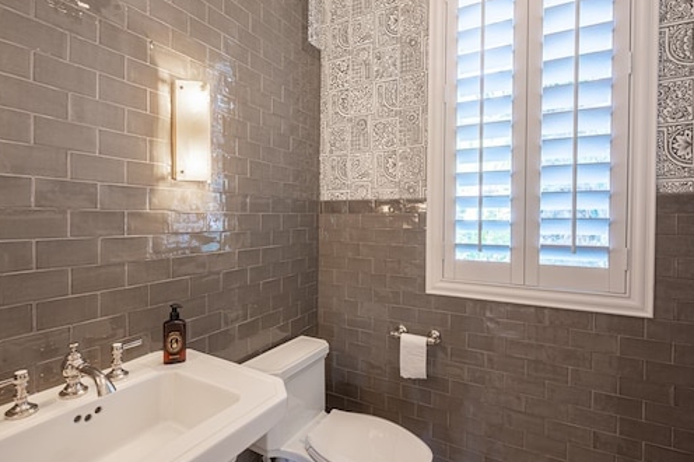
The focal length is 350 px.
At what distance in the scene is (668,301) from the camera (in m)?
1.43

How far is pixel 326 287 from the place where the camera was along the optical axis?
2.11 meters

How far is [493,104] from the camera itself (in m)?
1.67

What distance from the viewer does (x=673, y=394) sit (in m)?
1.43

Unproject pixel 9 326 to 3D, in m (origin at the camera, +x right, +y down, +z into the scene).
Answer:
(-0.86, 0.24, 0.83)

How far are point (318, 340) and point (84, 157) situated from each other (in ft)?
4.45

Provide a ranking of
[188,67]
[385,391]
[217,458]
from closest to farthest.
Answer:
[217,458]
[188,67]
[385,391]

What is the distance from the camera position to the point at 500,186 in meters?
1.66

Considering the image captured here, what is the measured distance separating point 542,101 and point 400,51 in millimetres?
748

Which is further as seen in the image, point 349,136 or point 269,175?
point 349,136

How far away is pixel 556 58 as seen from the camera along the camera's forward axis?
1.54 meters

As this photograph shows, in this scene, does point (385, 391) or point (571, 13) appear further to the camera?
point (385, 391)

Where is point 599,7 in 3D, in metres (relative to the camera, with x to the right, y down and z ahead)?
(1.02, -0.91, 1.47)

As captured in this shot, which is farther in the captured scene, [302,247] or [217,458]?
[302,247]

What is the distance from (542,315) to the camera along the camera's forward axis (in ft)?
5.28

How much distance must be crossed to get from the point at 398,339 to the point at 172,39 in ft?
5.62

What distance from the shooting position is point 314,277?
2.09 m

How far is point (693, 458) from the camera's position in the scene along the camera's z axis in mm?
1409

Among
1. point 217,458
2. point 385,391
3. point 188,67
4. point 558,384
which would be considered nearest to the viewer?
point 217,458

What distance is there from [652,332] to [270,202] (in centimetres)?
172

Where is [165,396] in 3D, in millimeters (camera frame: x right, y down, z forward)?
(-592, 538, 1092)

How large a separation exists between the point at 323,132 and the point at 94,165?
131 centimetres

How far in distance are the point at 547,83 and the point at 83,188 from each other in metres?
1.82
